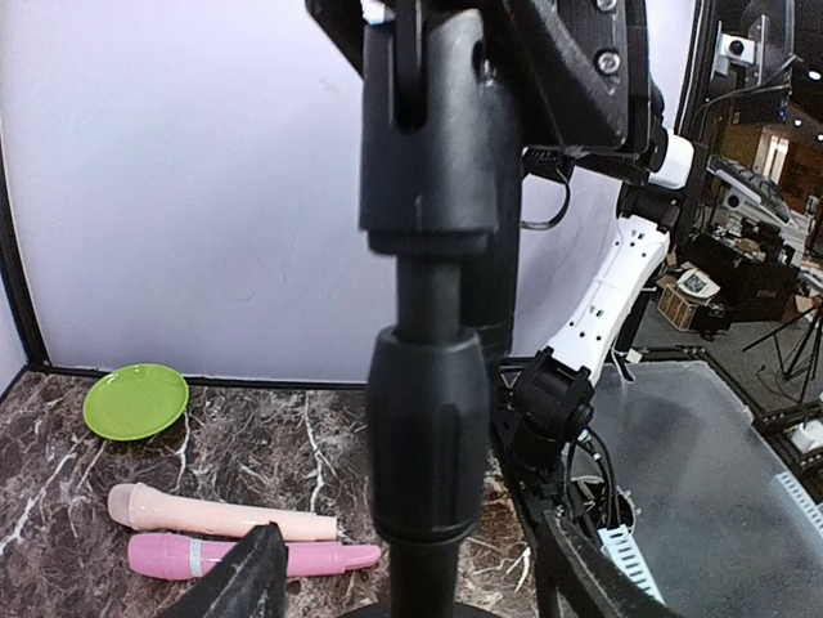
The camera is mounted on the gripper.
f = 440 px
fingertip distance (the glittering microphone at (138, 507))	38.3 cm
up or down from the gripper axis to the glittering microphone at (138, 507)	down
